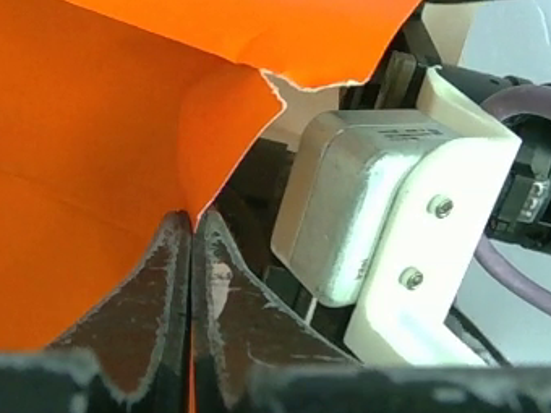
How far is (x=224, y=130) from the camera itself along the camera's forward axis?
13.8 centimetres

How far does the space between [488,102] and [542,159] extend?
3.1 cm

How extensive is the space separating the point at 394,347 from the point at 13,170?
0.103 meters

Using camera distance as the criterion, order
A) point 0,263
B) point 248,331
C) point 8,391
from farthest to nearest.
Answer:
point 0,263 > point 248,331 > point 8,391

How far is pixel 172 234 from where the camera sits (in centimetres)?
12.8

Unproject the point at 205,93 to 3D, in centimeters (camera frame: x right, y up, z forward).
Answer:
(-1.5, 2.3, 14.1)

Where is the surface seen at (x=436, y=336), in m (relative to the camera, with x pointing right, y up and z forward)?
(0.038, -0.030, 0.175)

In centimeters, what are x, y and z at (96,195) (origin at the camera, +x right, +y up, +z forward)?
(-4.3, 0.3, 16.6)

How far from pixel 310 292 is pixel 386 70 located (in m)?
0.096

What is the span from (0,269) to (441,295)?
0.116 m

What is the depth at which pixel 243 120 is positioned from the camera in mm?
136

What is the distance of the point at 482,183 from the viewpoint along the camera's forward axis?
6.53 inches

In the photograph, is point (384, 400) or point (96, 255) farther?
point (96, 255)

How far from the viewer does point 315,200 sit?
0.536ft

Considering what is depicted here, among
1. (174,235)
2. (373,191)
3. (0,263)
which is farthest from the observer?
(0,263)

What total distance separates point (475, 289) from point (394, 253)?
0.787 m

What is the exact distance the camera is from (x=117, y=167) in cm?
16.0

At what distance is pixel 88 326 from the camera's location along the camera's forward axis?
3.47 inches

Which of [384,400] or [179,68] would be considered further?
[179,68]

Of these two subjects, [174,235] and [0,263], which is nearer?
[174,235]

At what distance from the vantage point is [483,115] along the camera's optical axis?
0.588 ft

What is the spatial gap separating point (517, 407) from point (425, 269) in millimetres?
136

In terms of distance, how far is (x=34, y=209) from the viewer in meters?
0.176
